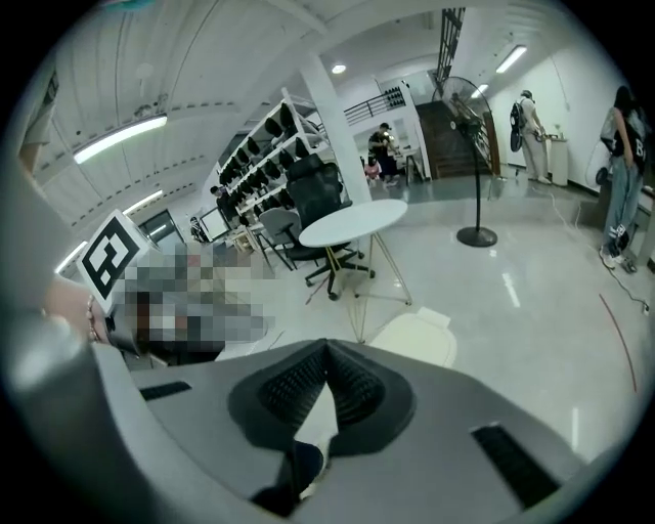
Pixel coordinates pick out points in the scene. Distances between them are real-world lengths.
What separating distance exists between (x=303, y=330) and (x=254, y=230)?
6.981 feet

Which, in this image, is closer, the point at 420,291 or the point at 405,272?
the point at 420,291

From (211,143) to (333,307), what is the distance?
3953 millimetres

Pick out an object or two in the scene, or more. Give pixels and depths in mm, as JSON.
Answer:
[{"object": "bin", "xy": [416, 338], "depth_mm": 380}]

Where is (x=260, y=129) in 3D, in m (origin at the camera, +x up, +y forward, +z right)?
(1.611, 1.425, -0.848)

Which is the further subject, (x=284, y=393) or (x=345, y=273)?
(x=345, y=273)

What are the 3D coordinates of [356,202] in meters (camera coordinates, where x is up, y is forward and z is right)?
(0.783, 1.904, 0.337)

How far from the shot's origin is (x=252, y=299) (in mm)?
1693

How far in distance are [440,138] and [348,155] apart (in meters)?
3.015

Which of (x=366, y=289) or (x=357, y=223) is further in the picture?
(x=366, y=289)

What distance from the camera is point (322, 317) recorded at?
3.649ft

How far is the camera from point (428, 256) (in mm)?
1260

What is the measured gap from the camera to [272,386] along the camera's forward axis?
2.47 inches

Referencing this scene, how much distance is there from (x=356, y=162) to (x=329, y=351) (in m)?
2.066

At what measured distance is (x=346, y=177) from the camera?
5.802 feet

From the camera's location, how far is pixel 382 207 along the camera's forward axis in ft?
2.161

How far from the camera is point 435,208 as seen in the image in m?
1.589

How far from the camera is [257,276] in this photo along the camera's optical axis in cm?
218.0
